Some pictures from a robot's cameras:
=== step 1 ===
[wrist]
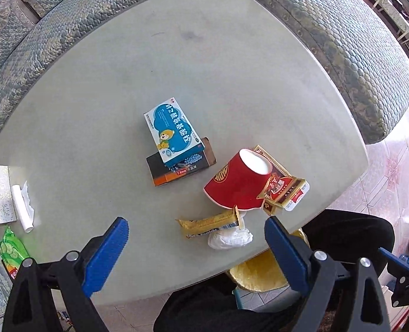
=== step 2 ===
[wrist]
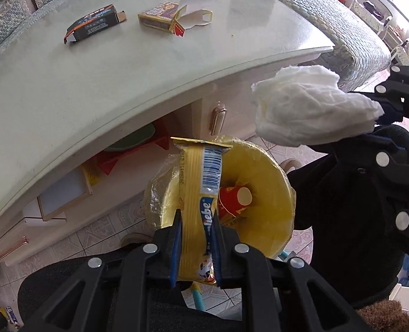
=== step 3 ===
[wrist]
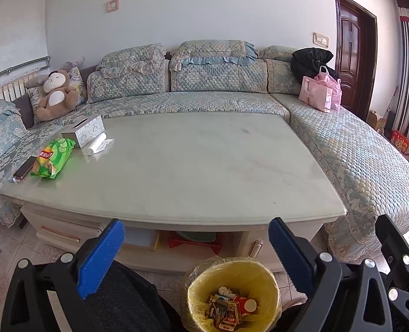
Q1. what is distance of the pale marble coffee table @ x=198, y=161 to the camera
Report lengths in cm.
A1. About 57.2 centimetres

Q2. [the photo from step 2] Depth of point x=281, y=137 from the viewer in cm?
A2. About 7.1 centimetres

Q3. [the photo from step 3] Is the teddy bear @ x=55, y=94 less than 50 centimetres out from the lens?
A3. No

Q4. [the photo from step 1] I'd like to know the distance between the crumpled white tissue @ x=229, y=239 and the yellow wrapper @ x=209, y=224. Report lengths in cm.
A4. About 4.2 centimetres

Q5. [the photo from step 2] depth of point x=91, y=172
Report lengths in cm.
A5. About 43.6 centimetres

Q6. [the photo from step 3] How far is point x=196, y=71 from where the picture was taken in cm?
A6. About 153.3 centimetres

